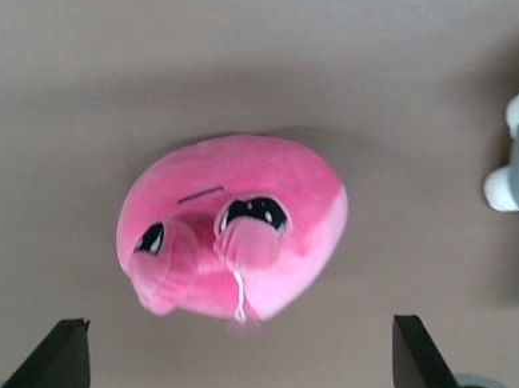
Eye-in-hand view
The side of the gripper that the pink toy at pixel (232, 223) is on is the left.
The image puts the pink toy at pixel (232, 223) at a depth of 31 centimeters.
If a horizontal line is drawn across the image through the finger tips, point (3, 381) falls below it.
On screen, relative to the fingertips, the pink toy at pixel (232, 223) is higher.
